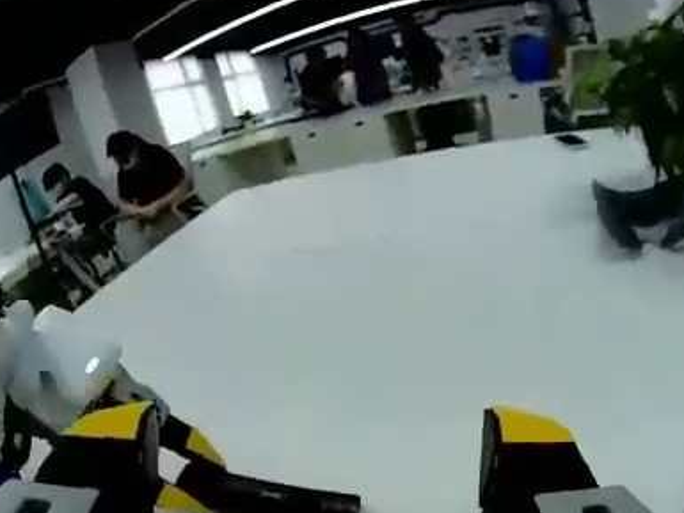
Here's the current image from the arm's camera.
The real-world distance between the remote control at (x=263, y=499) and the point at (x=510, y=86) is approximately 2.75 m.
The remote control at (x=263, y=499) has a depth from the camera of 0.23 m.
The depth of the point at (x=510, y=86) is 2.26 m.
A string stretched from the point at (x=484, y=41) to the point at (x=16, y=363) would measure 4.92 m.
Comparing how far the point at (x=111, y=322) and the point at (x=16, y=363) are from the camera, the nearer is the point at (x=16, y=363).
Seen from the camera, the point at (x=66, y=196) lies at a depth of 2.04 m.
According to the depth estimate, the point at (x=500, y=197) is 0.68 m from the camera.
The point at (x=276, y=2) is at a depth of 3.69 m.
